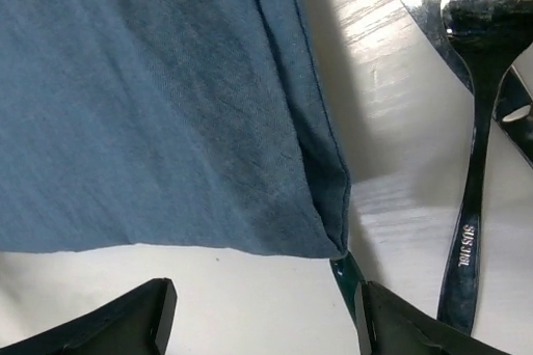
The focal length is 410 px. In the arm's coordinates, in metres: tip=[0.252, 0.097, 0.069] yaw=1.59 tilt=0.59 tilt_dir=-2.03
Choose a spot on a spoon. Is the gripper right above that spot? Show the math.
Spoon: pixel (490, 26)
Where the gripper would land: (295, 254)
Gap right in the image: about 0.048 m
Gap up in the image: about 0.084 m
Image right, in the arm's axes = (cos(yaw), sin(yaw)) = (cos(1.59), sin(1.59)) = (-0.019, 1.000)
Image up, in the arm's axes = (-sin(yaw), cos(yaw)) = (-1.000, -0.019)
Move = gap right * image right + gap up * image up = 0.048 * (-0.019, 1.000) + 0.084 * (-1.000, -0.019) = (-0.085, 0.046) m
Target = tip + move = (0.252, 0.097) + (-0.085, 0.046) = (0.167, 0.143) m
Distance to move = sqrt((-0.085)^2 + 0.046^2) = 0.097 m
Lined up (within 0.02 m)? 0.097 >= 0.02, so no
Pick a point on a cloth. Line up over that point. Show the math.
Cloth: pixel (109, 117)
Where the gripper would land: (295, 254)
Gap right in the image: about -0.127 m
Gap up in the image: about 0.029 m
Image right, in the arm's axes = (cos(yaw), sin(yaw)) = (cos(1.59), sin(1.59)) = (-0.019, 1.000)
Image up, in the arm's axes = (-sin(yaw), cos(yaw)) = (-1.000, -0.019)
Move = gap right * image right + gap up * image up = -0.127 * (-0.019, 1.000) + 0.029 * (-1.000, -0.019) = (-0.027, -0.128) m
Target = tip + move = (0.252, 0.097) + (-0.027, -0.128) = (0.225, -0.031) m
Distance to move = sqrt((-0.027)^2 + (-0.128)^2) = 0.131 m
Lined up already (within 0.02 m)? 0.131 >= 0.02, so no
